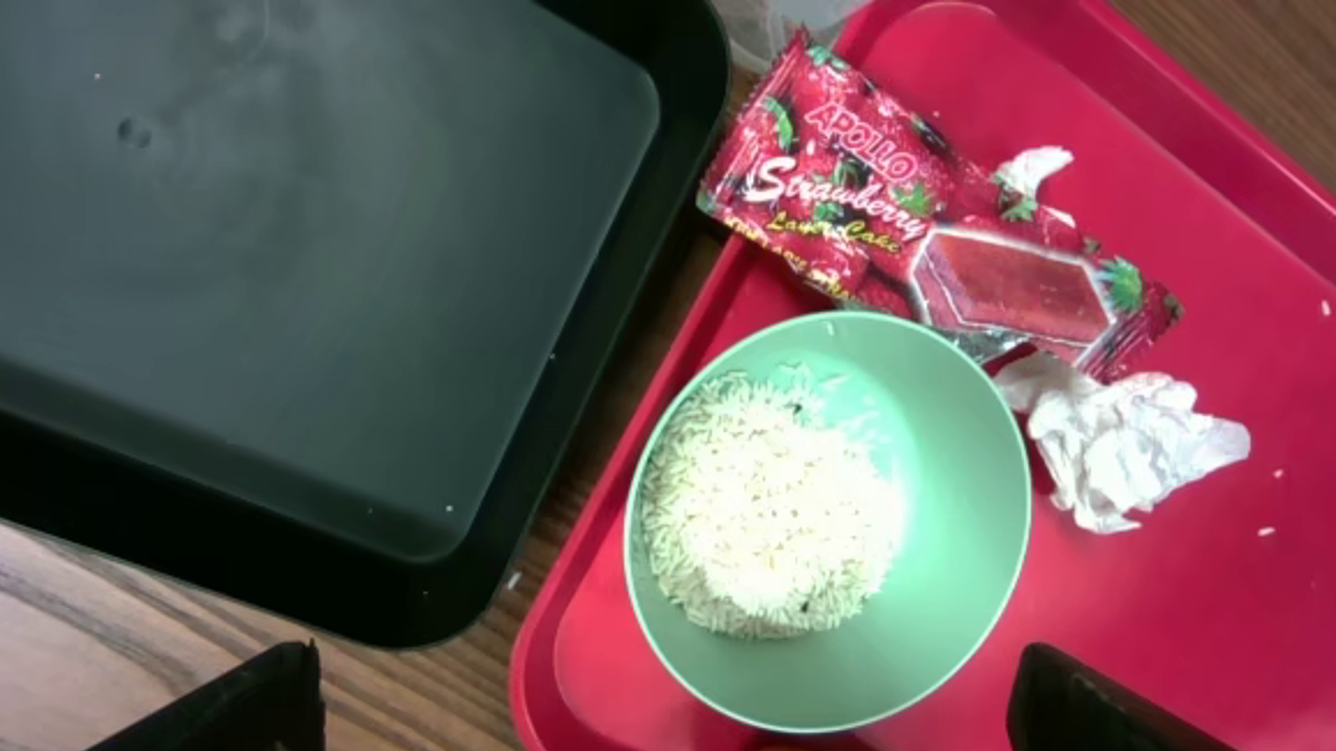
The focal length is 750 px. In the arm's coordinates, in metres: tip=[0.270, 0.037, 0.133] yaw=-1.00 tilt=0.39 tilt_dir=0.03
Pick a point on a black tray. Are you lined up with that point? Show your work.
Black tray: pixel (278, 255)
Where the gripper would land: (575, 468)
Offset right in the picture ≈ -0.082 m
Offset up in the picture ≈ 0.063 m
Picture right, in the arm's axes = (cos(yaw), sin(yaw)) = (cos(-1.00), sin(-1.00)) = (0.540, -0.841)
Picture up, in the arm's axes = (-sin(yaw), cos(yaw)) = (0.841, 0.540)
Move = offset right * picture right + offset up * picture up = -0.082 * (0.540, -0.841) + 0.063 * (0.841, 0.540) = (0.009, 0.103) m
New position = tip + move = (0.270, 0.037) + (0.009, 0.103) = (0.279, 0.140) m
Distance to move = sqrt(0.009^2 + 0.103^2) = 0.103 m
Lined up (within 0.02 m)? 0.103 >= 0.02, so no
